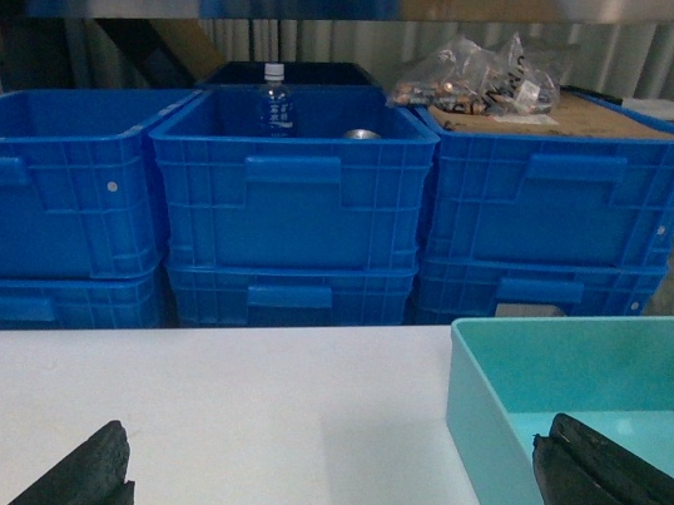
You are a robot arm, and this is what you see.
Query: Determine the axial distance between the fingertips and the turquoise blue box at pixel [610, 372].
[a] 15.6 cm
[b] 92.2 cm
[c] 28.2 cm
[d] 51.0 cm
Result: c
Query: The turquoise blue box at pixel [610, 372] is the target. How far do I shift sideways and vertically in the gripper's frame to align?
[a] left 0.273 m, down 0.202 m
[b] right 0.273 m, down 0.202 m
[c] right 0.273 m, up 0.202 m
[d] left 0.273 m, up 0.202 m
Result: b
